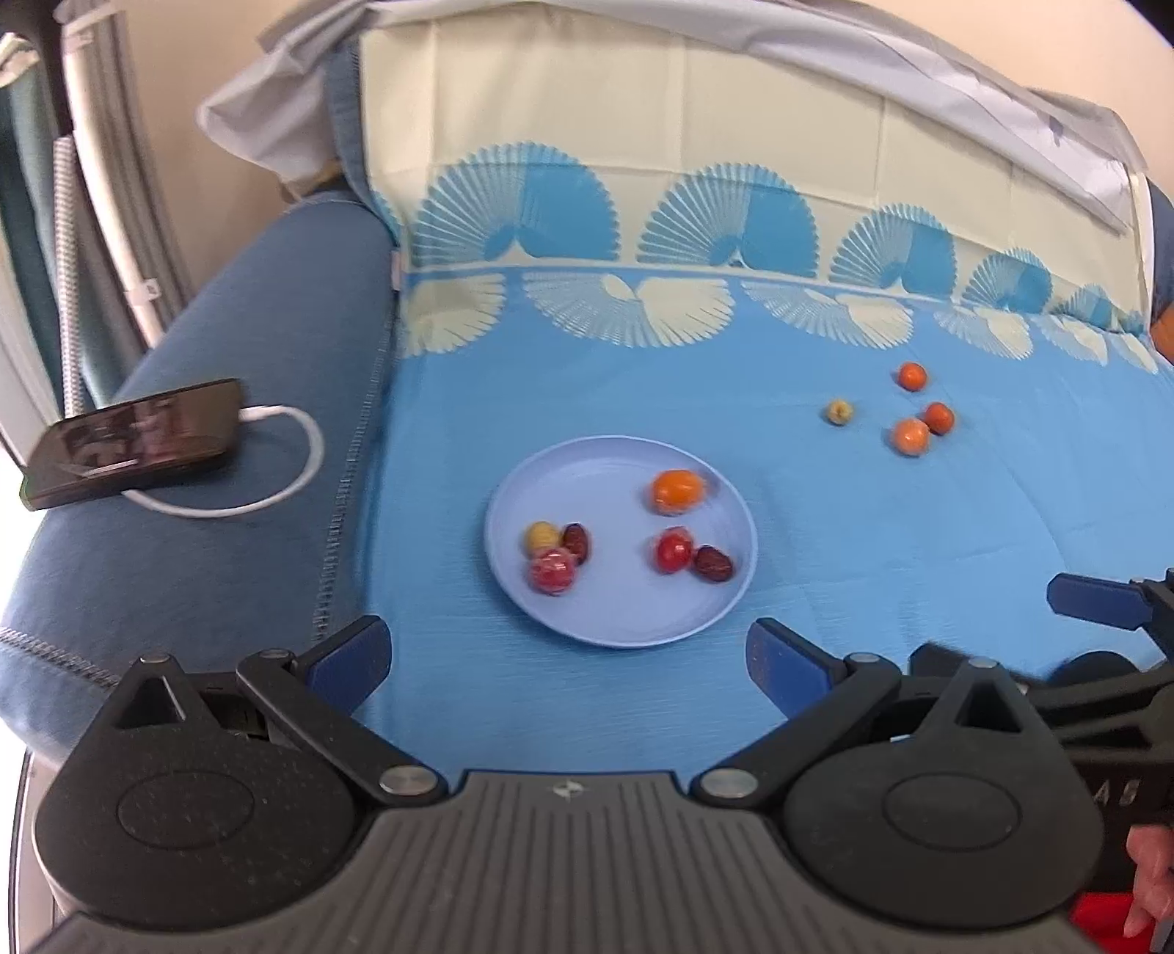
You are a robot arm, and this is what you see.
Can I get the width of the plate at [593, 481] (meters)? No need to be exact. 0.20 meters
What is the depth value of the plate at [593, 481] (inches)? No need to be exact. 18 inches
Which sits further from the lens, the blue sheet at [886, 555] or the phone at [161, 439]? The blue sheet
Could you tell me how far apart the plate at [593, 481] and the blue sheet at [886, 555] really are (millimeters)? 259 millimeters
